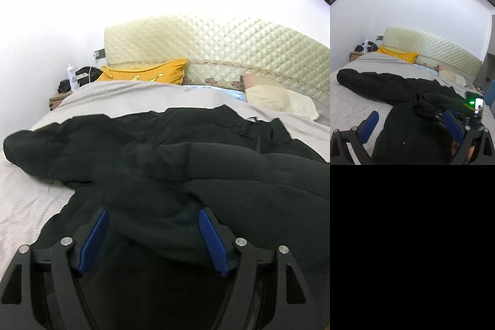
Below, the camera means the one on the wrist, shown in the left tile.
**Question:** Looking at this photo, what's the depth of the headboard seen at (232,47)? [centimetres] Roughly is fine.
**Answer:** 68

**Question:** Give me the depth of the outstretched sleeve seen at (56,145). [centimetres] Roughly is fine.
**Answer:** 28

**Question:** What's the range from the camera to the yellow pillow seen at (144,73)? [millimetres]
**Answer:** 825

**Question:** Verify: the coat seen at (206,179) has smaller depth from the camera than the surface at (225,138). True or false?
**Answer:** True.

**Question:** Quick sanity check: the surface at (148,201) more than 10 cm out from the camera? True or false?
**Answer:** True.

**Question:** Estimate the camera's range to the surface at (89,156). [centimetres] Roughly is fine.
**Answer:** 26

